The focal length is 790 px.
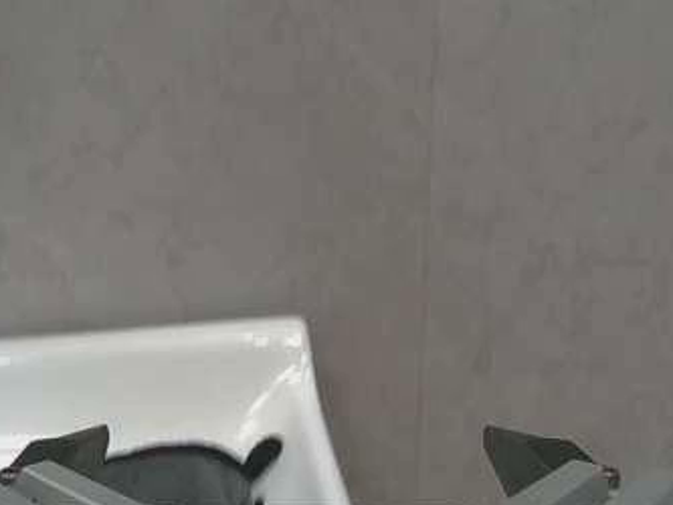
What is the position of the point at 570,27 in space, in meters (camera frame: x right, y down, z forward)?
(0.136, -0.131, 0.476)

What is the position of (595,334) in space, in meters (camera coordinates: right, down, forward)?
(0.176, 0.056, 0.558)

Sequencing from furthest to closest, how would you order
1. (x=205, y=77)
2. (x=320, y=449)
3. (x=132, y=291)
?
(x=132, y=291) → (x=205, y=77) → (x=320, y=449)

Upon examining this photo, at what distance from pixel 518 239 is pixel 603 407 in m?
0.153

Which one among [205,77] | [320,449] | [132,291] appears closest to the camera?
[320,449]

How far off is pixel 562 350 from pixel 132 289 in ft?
0.967

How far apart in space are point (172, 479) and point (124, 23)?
24.1 cm

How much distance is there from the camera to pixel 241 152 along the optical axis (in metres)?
0.459

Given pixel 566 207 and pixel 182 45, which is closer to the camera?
pixel 182 45

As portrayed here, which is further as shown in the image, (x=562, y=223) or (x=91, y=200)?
(x=562, y=223)

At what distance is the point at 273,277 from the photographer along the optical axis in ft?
1.613

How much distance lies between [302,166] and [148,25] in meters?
0.119

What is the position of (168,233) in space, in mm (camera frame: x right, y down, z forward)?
(-101, -11, 466)

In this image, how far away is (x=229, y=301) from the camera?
491mm

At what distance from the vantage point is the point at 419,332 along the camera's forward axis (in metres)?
0.529

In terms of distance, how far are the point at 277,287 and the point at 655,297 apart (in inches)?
10.25

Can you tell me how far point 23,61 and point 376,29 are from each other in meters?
0.196

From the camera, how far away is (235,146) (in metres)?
0.457

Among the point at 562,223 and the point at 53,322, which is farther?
the point at 562,223

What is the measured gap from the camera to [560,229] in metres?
0.523

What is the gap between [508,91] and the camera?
1.581 feet

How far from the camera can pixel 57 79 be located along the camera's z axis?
421mm

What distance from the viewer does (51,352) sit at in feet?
1.476
